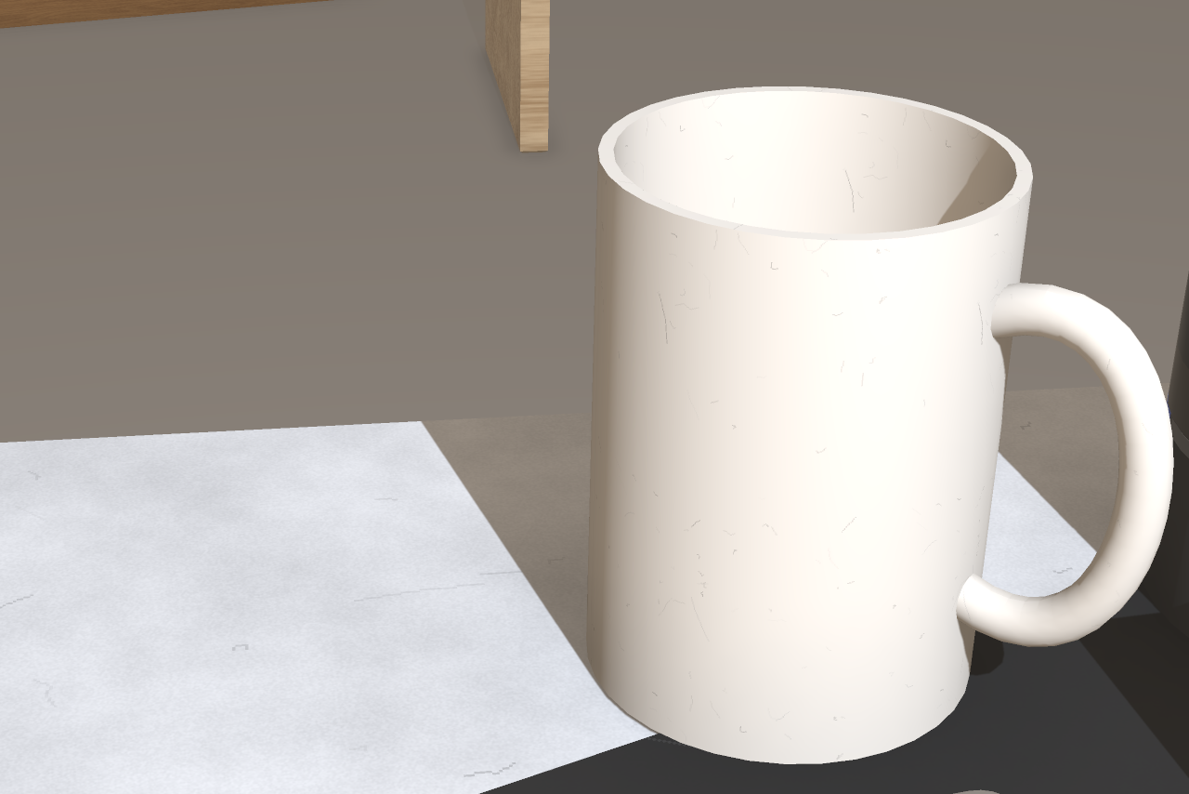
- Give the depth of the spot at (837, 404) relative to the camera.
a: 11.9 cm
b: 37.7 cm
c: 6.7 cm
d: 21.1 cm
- b
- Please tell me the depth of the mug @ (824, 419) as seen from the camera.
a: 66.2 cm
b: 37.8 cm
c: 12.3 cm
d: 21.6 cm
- b
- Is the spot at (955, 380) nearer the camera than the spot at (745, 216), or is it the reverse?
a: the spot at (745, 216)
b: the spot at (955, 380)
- b
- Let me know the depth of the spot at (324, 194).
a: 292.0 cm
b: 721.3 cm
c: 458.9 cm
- a
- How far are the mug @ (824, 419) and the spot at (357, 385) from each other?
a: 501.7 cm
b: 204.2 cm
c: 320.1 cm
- b
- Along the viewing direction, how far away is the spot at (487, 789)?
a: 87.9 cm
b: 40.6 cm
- b
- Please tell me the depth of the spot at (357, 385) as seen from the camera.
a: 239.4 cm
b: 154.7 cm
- a
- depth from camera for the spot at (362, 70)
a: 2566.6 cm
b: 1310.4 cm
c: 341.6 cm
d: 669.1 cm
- c
